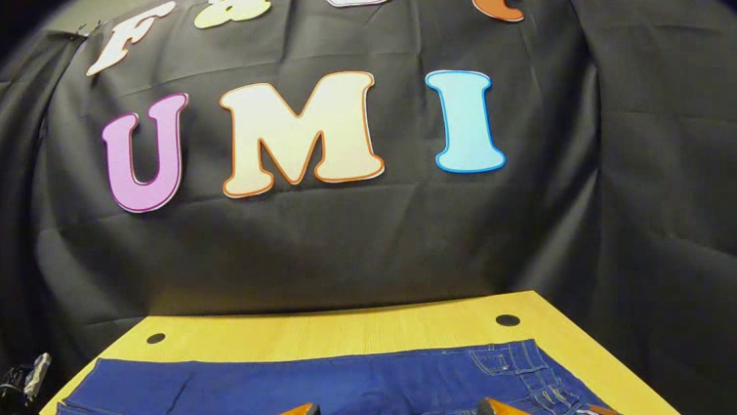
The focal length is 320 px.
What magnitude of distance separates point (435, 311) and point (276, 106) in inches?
25.40

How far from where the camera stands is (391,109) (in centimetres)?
67.2

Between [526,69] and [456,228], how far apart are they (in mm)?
511

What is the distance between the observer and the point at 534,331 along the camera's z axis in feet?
1.704

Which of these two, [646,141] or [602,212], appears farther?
[602,212]

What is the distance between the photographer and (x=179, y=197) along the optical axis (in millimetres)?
658

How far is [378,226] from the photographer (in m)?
0.686

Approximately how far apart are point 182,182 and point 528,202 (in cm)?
83.5

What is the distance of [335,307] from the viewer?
0.704 meters

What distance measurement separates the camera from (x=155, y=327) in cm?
63.1

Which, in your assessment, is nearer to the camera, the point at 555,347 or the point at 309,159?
the point at 555,347

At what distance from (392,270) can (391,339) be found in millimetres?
191

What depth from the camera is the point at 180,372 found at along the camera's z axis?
1.375 feet

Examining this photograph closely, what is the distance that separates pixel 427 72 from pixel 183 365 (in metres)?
0.862

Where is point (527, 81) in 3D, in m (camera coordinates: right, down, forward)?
(0.379, -0.387, 0.665)

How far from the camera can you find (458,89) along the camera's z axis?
2.194 feet

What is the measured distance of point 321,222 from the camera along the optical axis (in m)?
0.678

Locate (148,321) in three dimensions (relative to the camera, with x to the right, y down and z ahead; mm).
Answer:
(-633, 312, 668)

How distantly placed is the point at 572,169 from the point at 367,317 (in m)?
0.668

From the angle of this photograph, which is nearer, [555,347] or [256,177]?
[555,347]

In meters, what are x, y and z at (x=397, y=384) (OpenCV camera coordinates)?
(0.039, 0.288, 0.388)
